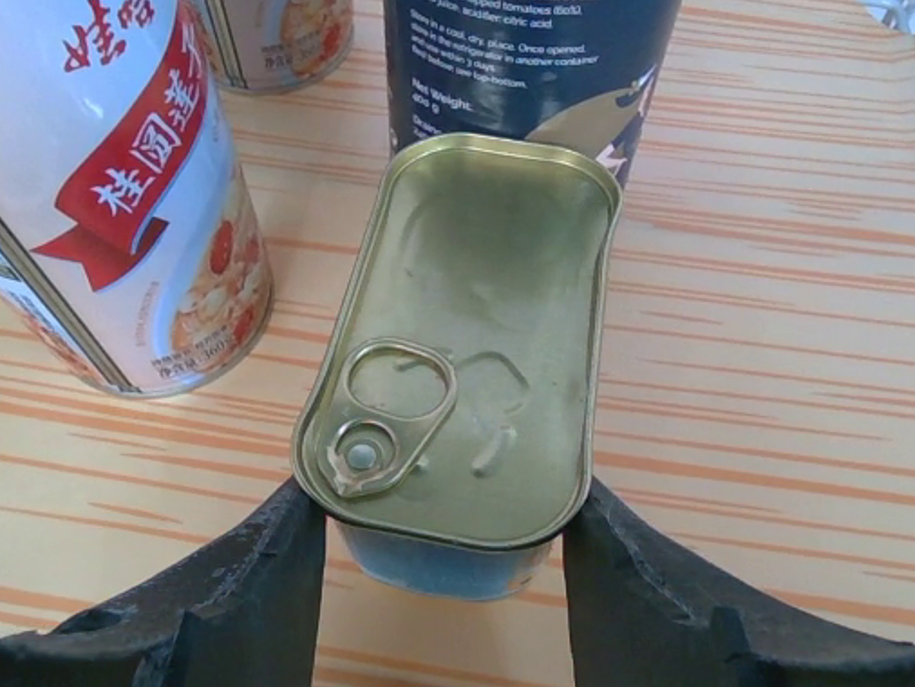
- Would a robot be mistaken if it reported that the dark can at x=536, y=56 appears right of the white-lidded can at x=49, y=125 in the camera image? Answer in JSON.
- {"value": "no"}
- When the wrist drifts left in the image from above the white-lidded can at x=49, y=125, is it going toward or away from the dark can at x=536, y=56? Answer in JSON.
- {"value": "away from"}
